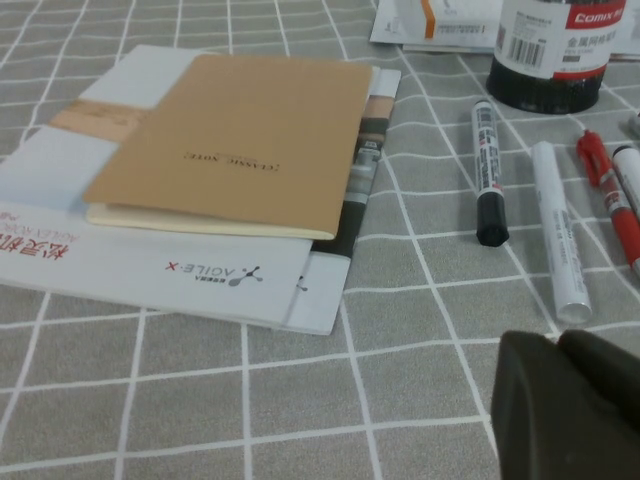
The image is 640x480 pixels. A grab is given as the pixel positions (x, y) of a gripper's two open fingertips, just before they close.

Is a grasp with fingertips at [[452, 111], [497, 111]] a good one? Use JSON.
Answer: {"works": false, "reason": "off_balance"}

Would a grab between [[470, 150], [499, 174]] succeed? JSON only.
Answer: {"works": false, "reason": "too_narrow"}

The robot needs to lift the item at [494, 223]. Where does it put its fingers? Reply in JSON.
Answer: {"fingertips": [[455, 164], [515, 168]]}

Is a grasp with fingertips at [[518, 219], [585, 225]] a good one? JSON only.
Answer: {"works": true}

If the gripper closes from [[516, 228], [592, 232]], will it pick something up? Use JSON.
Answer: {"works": true}

